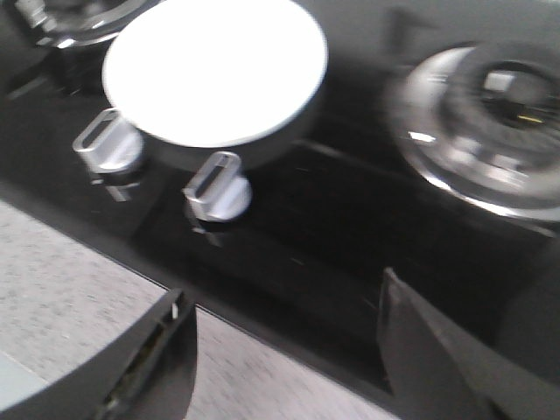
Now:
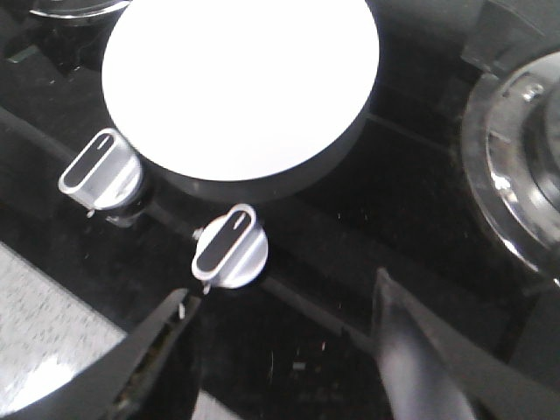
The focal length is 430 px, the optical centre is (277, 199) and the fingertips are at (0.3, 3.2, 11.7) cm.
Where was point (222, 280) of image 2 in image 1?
[213, 211]
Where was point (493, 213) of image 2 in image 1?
[412, 154]
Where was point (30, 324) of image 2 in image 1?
[45, 270]
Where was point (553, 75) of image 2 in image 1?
[452, 66]
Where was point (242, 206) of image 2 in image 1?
[226, 153]
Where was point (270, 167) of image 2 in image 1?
[247, 130]
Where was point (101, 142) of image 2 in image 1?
[108, 116]
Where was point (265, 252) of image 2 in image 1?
[249, 194]
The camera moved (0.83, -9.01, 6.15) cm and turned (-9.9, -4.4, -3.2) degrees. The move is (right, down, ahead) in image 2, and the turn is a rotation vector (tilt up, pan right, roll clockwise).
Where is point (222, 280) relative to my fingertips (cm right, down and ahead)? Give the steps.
Match in image 1: (213, 211)
Lens distortion: small
Without the rotation = (213, 211) rotated by (9.9, 4.4, 3.2) degrees = (248, 134)
Parallax in y = 134 - 280 = -146 px
Pixels from centre = 134 - 199 = -65 px
Depth = (focal length * move down - pixels from centre * move ahead) / parallax = (430 * (-9.01) - (-65) * 6.15) / (-146) = (-3874.3 - (-399.75)) / (-146) = -3474.55 / (-146) = 23.8 cm
Right of the camera = (x - centre x) * depth / focal length = (222 - 277) * 23.8 / 430 = -3.0 cm
Down from the camera = (y - centre y) * depth / focal length = (280 - 199) * 23.8 / 430 = 4.5 cm
From the fingertips = (right, down, depth) - fingertips = (-3.0, 4.5, 23.8) - (0.3, 3.2, 11.7) = (-3.3, 1.3, 12.1) cm
Would the fingertips close on that exact spot? no
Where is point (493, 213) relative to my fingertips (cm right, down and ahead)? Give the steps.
Match in image 1: (412, 154)
Lens distortion: small
Without the rotation = (412, 154) rotated by (9.9, 4.4, 3.2) degrees = (459, 83)
Parallax in y = 83 - 213 = -130 px
Pixels from centre = 83 - 199 = -116 px
Depth = (focal length * move down - pixels from centre * move ahead) / parallax = (430 * (-9.01) - (-116) * 6.15) / (-130) = (-3874.3 - (-713.4)) / (-130) = -3160.9 / (-130) = 24.3 cm
Right of the camera = (x - centre x) * depth / focal length = (493 - 277) * 24.3 / 430 = 12.2 cm
Down from the camera = (y - centre y) * depth / focal length = (213 - 199) * 24.3 / 430 = 0.8 cm
From the fingertips = (right, down, depth) - fingertips = (12.2, 0.8, 24.3) - (0.3, 3.2, 11.7) = (11.9, -2.4, 12.6) cm
Would the fingertips close on that exact spot? no
